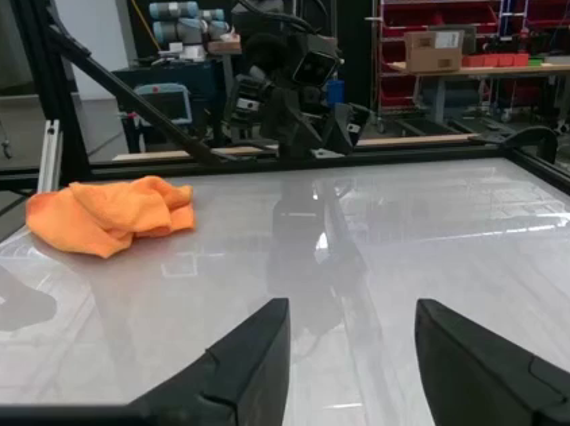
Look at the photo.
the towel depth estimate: 1.6 feet
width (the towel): 0.3 feet
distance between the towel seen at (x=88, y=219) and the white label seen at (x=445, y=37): 10.1 feet
